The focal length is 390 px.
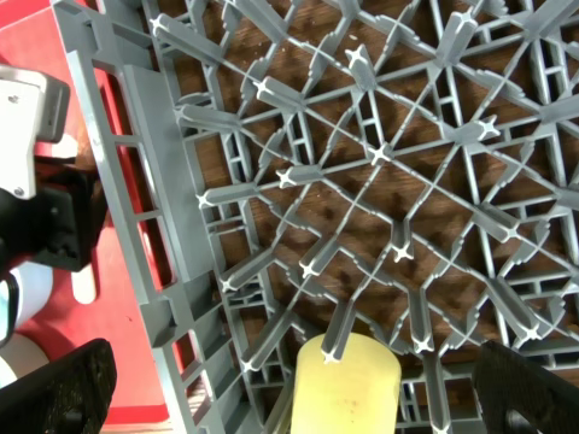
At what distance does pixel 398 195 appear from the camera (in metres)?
0.290

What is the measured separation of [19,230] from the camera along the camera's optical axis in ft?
0.774

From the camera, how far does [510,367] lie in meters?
0.079

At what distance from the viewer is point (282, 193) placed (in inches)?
12.06

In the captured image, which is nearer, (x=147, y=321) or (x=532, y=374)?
(x=532, y=374)

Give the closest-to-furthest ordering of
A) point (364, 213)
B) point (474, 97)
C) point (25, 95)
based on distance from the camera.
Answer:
point (25, 95) → point (474, 97) → point (364, 213)

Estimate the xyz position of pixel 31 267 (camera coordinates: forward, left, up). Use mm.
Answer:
(363, 239, -46)

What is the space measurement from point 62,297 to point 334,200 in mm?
293

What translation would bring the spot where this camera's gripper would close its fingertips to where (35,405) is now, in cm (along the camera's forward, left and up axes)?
(-2.8, 4.5, 0.2)

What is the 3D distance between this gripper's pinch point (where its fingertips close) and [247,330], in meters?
0.255

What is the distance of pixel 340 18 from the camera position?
0.281 metres

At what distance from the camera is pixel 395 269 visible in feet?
0.972

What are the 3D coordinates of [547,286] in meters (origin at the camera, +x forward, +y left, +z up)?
(0.263, -0.176, -0.047)

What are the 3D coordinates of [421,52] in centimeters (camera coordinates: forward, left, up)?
(26.1, -8.9, 11.1)

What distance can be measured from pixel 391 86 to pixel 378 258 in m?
0.126

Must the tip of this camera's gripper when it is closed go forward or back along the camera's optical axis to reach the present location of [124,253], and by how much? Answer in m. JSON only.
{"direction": "forward", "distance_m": 0.150}

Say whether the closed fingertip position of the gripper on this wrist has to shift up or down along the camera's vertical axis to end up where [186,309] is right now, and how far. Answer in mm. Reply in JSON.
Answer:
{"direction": "down", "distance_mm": 31}

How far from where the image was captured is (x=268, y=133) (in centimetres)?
30.0

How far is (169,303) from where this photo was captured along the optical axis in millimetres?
267

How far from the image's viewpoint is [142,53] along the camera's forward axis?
298 millimetres

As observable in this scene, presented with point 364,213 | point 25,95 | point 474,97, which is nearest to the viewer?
point 25,95

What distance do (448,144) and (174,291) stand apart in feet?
0.708

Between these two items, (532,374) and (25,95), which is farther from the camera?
(25,95)

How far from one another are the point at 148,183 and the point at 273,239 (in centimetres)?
10.4

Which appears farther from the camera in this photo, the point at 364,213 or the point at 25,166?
the point at 364,213

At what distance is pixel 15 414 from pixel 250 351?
0.195 m

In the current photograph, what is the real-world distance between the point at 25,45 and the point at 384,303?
39.2cm
